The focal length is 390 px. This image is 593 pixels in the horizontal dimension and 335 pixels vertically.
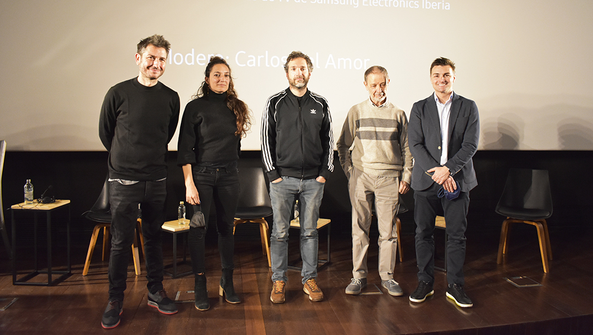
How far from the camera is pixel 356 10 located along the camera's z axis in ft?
12.8

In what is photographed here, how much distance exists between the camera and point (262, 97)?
3.86 meters

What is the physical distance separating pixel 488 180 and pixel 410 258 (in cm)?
170

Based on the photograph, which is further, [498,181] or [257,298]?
[498,181]

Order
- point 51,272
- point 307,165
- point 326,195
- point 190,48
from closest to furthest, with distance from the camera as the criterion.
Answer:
point 307,165 → point 51,272 → point 190,48 → point 326,195

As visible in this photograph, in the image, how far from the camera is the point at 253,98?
384 cm

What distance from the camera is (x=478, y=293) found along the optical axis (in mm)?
2801

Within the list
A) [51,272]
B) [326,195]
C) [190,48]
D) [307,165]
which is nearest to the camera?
[307,165]

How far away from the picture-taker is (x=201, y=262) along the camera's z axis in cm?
244

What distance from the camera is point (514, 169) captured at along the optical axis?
13.0ft

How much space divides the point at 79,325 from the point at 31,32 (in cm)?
267

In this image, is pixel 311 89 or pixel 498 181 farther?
pixel 498 181

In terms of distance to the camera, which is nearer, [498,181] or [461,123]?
[461,123]

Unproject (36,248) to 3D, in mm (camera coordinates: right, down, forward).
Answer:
(-1991, 618, 2996)

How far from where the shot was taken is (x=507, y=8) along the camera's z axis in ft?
13.6

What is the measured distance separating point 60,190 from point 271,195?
8.59ft

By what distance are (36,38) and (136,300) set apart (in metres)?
2.54

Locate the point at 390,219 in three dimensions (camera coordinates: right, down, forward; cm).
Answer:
(65, 36, 269)

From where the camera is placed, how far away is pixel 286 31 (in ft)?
12.6

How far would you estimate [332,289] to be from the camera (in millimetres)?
2859

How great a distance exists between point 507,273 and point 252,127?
2606mm

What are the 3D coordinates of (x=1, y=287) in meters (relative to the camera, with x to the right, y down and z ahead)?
(-2.13, 0.86, 2.82)

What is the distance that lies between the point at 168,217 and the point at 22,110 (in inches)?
65.2
